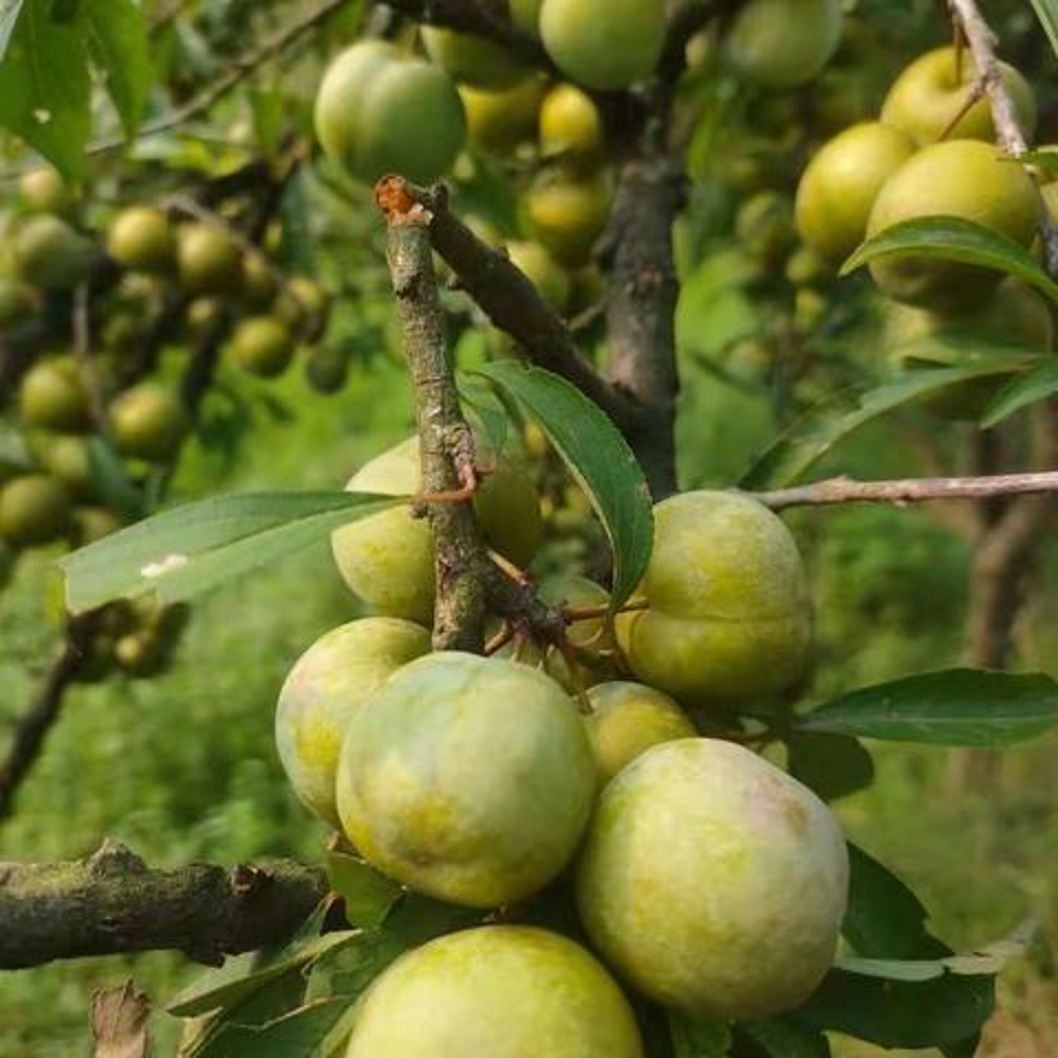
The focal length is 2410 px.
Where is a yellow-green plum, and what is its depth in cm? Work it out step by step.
Pixel: (713, 880)
Opposite edges: (633, 763), (799, 1003)
Size in the image = √((799 - 633)² + (1003 - 763)²) = 292 px
Physical size ≈ 4.7 cm
Distance = focal length · physical size / size in the image = 2410 · 4.7 / 292 = 38.8 cm
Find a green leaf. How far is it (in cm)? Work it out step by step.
Pixel: (210, 545)
Opposite edges: (69, 585), (400, 501)
Size in the image = √((400 - 69)² + (585 - 501)²) = 341 px
Physical size ≈ 5.9 cm
Distance = focal length · physical size / size in the image = 2410 · 5.9 / 341 = 41.7 cm
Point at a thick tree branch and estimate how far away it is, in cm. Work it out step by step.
Pixel: (435, 424)
Opposite edges: (395, 177), (470, 649)
Size in the image = √((470 - 395)² + (649 - 177)²) = 478 px
Physical size ≈ 8.3 cm
Distance = focal length · physical size / size in the image = 2410 · 8.3 / 478 = 41.8 cm
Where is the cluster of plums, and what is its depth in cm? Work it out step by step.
Pixel: (571, 781)
Opposite edges: (378, 459), (717, 1015)
Size in the image = √((717 - 378)² + (1015 - 459)²) = 651 px
Physical size ≈ 10.5 cm
Distance = focal length · physical size / size in the image = 2410 · 10.5 / 651 = 38.9 cm
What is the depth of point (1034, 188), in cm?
53.3
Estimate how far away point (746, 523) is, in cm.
44.6
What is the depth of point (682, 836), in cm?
38.5
